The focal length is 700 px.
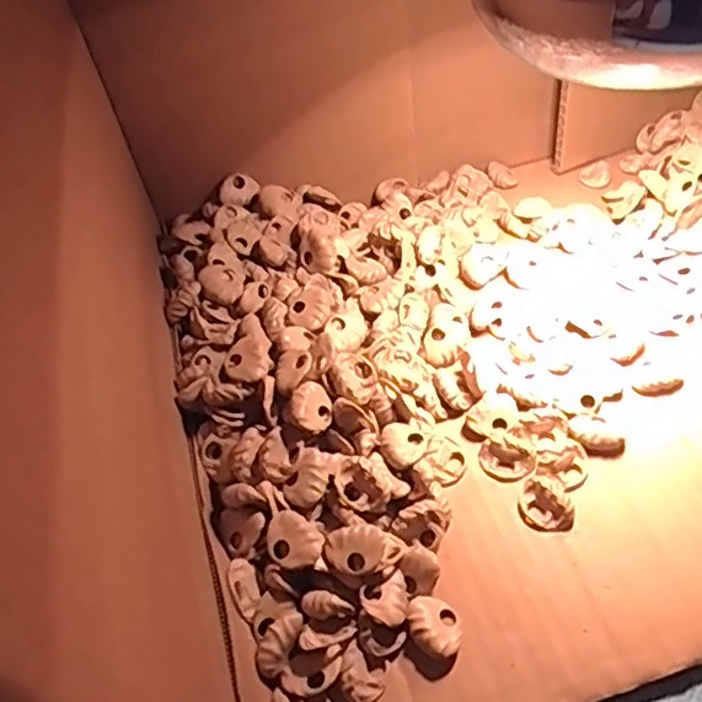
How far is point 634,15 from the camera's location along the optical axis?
211mm

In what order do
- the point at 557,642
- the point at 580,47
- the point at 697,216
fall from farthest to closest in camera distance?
the point at 697,216 → the point at 557,642 → the point at 580,47

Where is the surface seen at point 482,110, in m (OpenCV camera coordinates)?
(0.081, -0.148, 0.424)

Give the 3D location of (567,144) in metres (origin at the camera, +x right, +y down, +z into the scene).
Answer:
(0.134, -0.128, 0.427)

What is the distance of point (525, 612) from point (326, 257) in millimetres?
193

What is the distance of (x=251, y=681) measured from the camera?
253 mm

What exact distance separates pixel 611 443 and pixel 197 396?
18.1 centimetres

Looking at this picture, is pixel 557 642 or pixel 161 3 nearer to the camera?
pixel 557 642

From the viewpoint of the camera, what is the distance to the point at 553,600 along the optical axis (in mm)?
270

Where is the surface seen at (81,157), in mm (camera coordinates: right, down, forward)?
(-97, -69, 253)

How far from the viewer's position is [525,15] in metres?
0.224

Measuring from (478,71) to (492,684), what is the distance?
12.66 inches

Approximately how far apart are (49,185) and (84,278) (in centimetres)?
2.8

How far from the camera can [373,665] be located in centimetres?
26.5

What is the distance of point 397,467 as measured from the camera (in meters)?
0.300

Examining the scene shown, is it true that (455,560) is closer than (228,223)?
Yes

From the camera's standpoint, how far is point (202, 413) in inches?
12.16

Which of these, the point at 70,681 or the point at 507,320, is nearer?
the point at 70,681

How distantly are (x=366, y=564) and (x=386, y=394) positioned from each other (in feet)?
0.253

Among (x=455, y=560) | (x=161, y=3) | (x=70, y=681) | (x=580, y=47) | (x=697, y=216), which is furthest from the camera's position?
(x=697, y=216)

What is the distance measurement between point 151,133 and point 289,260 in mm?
99

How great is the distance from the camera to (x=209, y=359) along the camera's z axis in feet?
1.076

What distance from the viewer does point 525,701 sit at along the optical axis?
9.87 inches
